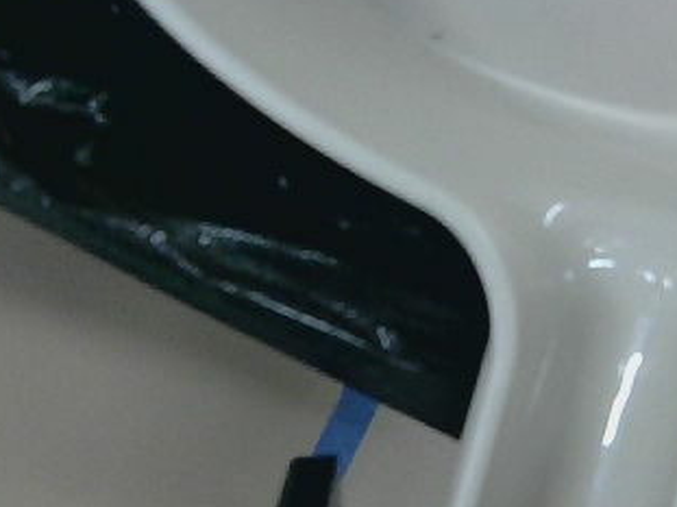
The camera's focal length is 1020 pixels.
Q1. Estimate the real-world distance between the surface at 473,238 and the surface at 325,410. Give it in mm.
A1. 110 millimeters.

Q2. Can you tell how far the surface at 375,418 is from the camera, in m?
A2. 0.248 meters.

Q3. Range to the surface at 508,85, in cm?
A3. 18.5 centimeters.

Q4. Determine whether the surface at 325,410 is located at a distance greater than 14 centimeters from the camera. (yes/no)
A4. Yes.

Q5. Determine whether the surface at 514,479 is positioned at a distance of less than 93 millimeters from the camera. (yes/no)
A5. No.

